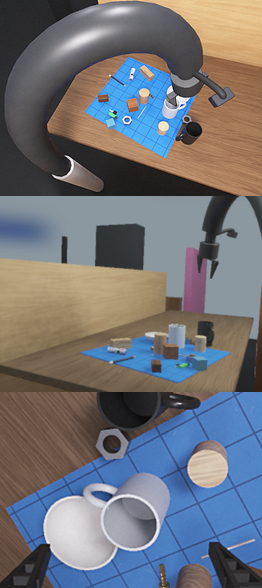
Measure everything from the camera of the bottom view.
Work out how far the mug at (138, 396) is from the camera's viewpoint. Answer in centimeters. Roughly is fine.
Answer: 44
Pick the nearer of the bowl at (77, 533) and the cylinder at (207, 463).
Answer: cylinder
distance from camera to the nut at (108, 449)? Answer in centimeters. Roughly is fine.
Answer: 47
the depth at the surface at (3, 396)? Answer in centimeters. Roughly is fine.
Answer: 49
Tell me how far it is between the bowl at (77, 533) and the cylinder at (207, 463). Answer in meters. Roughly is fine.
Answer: 0.23
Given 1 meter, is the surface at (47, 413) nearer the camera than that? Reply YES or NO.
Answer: YES
